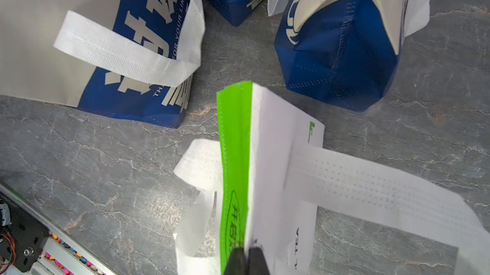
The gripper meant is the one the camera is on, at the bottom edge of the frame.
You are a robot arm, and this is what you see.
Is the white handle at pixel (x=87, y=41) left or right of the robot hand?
Left!
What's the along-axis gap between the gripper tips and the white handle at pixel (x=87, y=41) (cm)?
Estimated 11.2 centimetres.
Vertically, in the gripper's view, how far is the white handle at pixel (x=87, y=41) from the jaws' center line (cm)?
Offset is 5.9 centimetres up.
